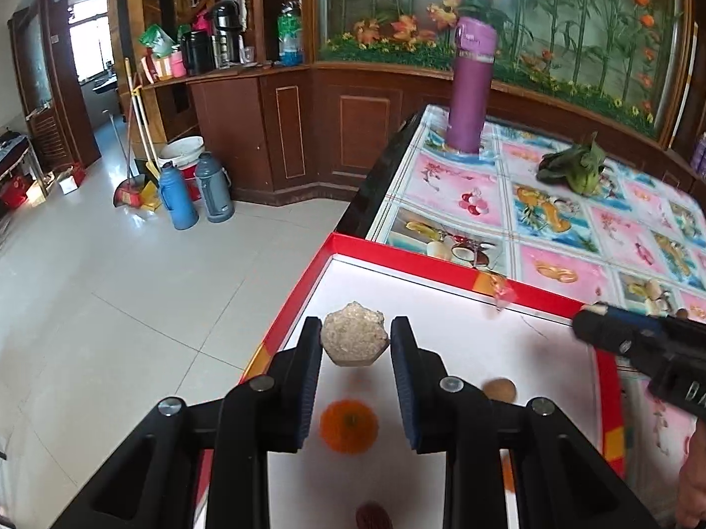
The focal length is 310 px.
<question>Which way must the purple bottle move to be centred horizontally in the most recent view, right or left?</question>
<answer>Left.</answer>
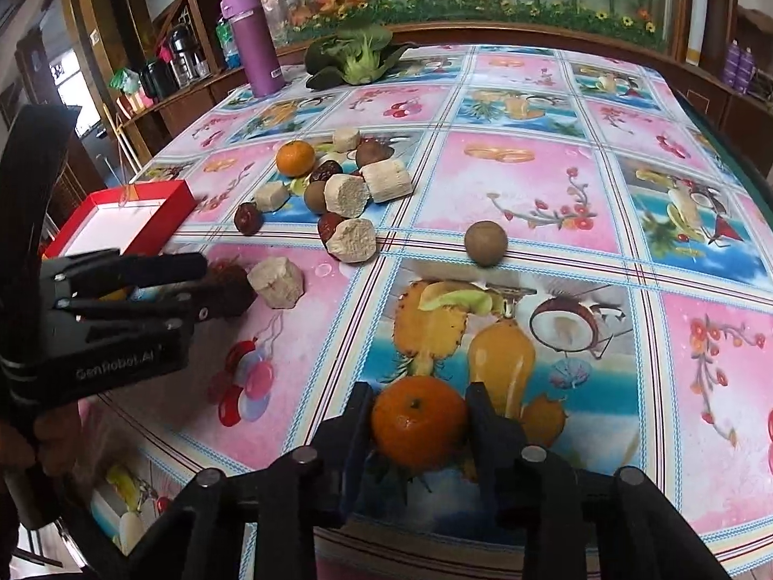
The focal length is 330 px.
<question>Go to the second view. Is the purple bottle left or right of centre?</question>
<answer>Left.</answer>
